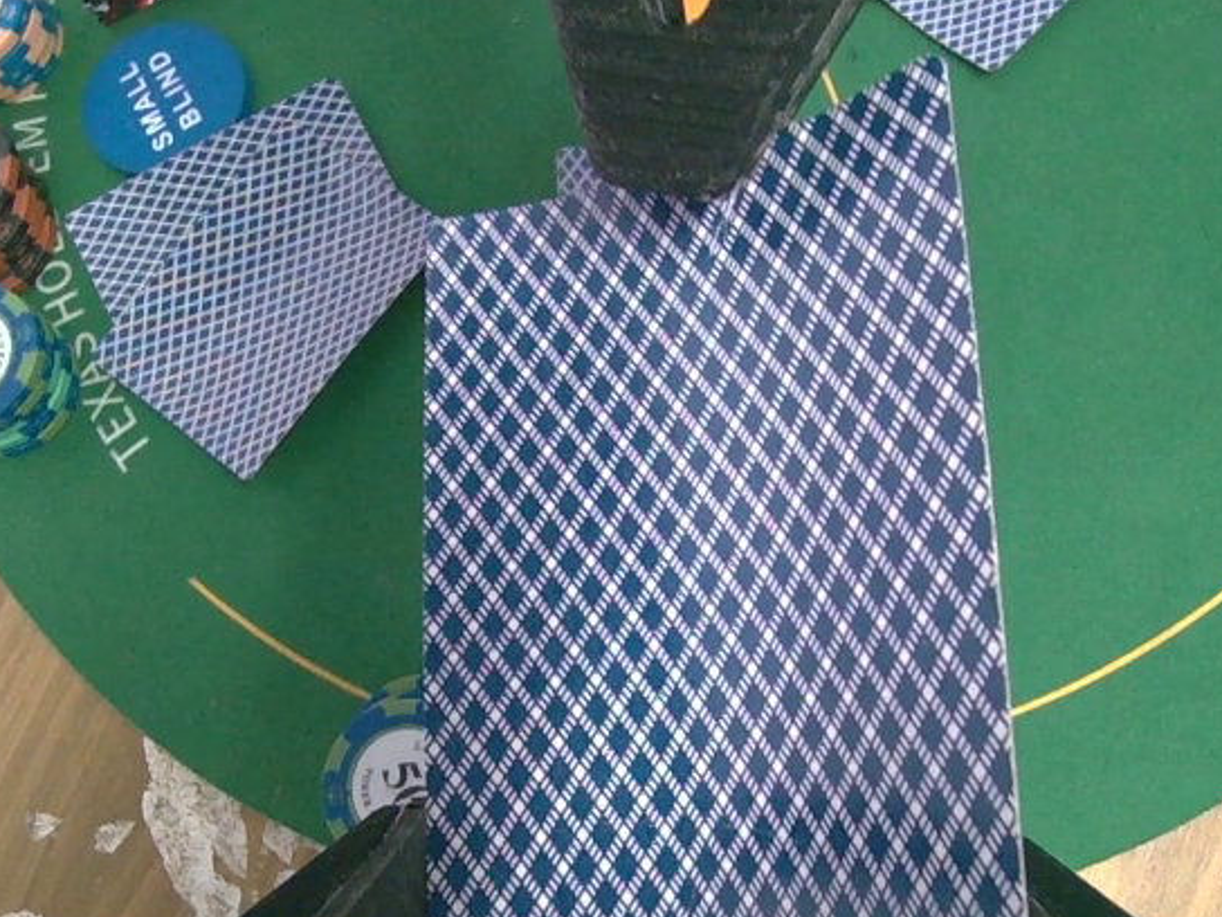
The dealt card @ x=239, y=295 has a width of 3.3 inches.
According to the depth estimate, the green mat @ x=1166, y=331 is 8.4 inches from the camera.
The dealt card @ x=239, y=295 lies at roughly 9.1 inches from the camera.
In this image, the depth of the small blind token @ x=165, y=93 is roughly 9.7 inches.
